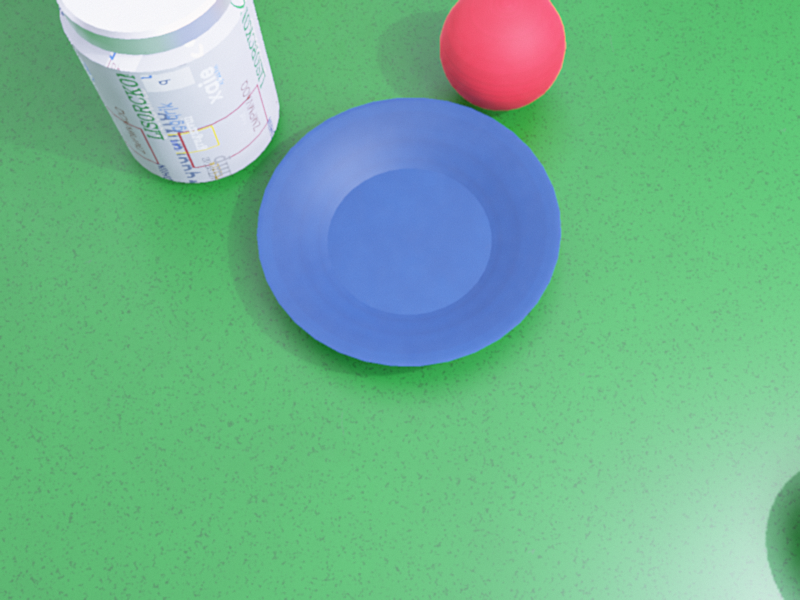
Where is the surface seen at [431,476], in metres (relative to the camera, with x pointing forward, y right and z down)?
(0.433, 0.015, 0.083)

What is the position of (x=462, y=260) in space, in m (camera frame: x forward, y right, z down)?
(0.474, 0.032, -0.020)

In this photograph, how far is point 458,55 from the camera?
47.1 centimetres

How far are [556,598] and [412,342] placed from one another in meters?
0.134

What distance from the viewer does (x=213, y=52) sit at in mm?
415

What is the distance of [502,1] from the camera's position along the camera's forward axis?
46.1 cm

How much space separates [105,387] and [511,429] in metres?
0.201

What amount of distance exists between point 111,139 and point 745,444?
0.371 meters

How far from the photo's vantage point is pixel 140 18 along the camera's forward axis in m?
0.395

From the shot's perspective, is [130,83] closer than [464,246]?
Yes

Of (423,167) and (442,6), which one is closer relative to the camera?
(423,167)

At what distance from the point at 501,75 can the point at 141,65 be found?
17.6cm

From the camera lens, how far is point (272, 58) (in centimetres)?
53.5

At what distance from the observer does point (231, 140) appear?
473 millimetres

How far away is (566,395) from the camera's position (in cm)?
44.7

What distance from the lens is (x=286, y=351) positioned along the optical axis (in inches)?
18.15

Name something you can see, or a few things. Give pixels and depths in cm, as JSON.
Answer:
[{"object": "plate", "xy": [409, 231], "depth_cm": 48.2}]
